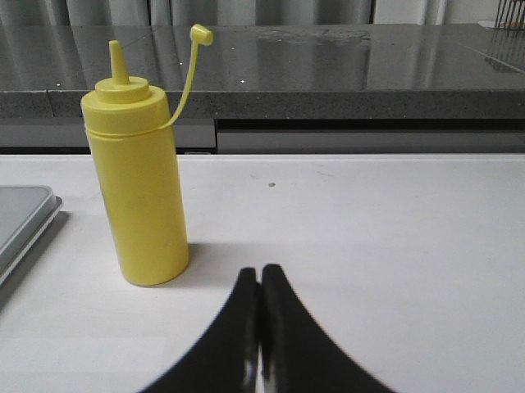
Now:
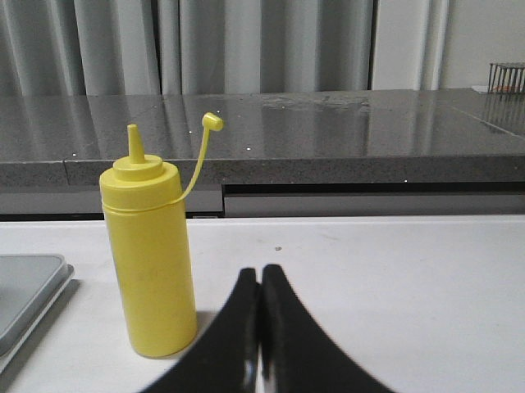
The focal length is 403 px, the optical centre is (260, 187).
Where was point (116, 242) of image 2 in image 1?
[102, 169]
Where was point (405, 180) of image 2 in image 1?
[405, 116]
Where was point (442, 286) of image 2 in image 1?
[436, 222]
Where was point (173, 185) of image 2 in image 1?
[160, 109]
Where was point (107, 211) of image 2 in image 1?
[91, 136]
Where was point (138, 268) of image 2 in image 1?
[126, 197]
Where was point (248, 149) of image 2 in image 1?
[242, 81]
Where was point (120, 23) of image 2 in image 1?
out of view
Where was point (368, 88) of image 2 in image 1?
[370, 22]
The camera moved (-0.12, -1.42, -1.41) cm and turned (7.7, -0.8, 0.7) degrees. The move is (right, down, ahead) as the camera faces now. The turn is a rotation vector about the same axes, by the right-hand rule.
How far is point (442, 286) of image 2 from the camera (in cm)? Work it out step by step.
In image 1: (436, 222)
Lens distortion: small
With the camera's turn undone = (436, 222) rotated by (-7.7, 0.8, -0.7) degrees = (447, 276)
Parallax in y = 276 − 286 = -10 px
Pixels from centre = 276 − 187 = 89 px
Depth = (focal length × move down − pixels from centre × move ahead) ÷ parallax = (403 × (-1.42) − 89 × (-1.41)) ÷ (-10) = (-572.26 − (-125.49)) ÷ (-10) = -446.77 ÷ (-10) = 44.7 cm
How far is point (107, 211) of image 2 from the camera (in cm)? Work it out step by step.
In image 1: (91, 136)
Lens distortion: small
With the camera's turn undone = (91, 136) rotated by (-7.7, 0.8, -0.7) degrees = (99, 193)
Parallax in y = 193 − 211 = -18 px
Pixels from centre = 193 − 187 = 6 px
Depth = (focal length × move down − pixels from centre × move ahead) ÷ parallax = (403 × (-1.42) − 6 × (-1.41)) ÷ (-18) = (-572.26 − (-8.46)) ÷ (-18) = -563.8 ÷ (-18) = 31.3 cm
